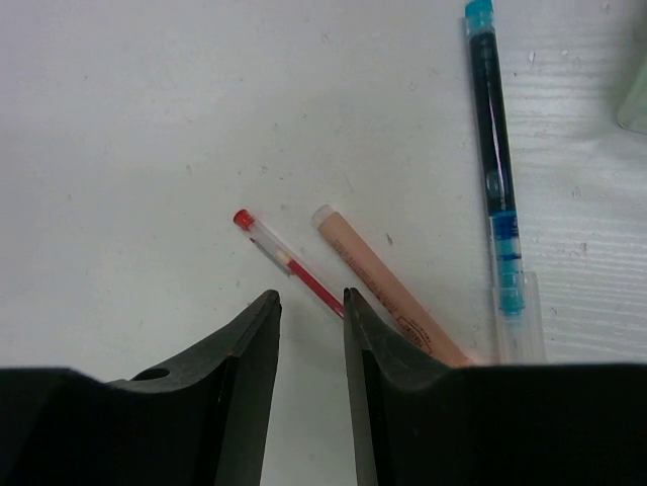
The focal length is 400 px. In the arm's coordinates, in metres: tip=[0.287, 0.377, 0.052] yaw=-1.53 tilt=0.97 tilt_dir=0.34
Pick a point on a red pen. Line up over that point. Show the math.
Red pen: pixel (259, 235)
Where the gripper would land: (334, 292)
Offset right in the image ≈ -0.037 m
Offset up in the image ≈ 0.026 m
Image right, in the arm's axes = (cos(yaw), sin(yaw)) = (cos(-1.53), sin(-1.53)) = (0.041, -0.999)
Image up, in the arm's axes = (-sin(yaw), cos(yaw)) = (0.999, 0.041)
Move = offset right * image right + offset up * image up = -0.037 * (0.041, -0.999) + 0.026 * (0.999, 0.041) = (0.024, 0.038) m
Goal = tip + move = (0.287, 0.377) + (0.024, 0.038) = (0.311, 0.415) m
Distance to move = sqrt(0.024^2 + 0.038^2) = 0.045 m
Already lined up (within 0.02 m)? 0.045 >= 0.02, so no
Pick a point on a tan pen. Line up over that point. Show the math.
Tan pen: pixel (409, 314)
Where the gripper would land: (334, 292)
Offset right in the image ≈ 0.032 m
Offset up in the image ≈ -0.007 m
Image right, in the arm's axes = (cos(yaw), sin(yaw)) = (cos(-1.53), sin(-1.53)) = (0.041, -0.999)
Image up, in the arm's axes = (-sin(yaw), cos(yaw)) = (0.999, 0.041)
Move = offset right * image right + offset up * image up = 0.032 * (0.041, -0.999) + (-0.007) * (0.999, 0.041) = (-0.006, -0.032) m
Goal = tip + move = (0.287, 0.377) + (-0.006, -0.032) = (0.281, 0.345) m
Distance to move = sqrt((-0.006)^2 + (-0.032)^2) = 0.033 m
Already lined up (within 0.02 m)? 0.033 >= 0.02, so no
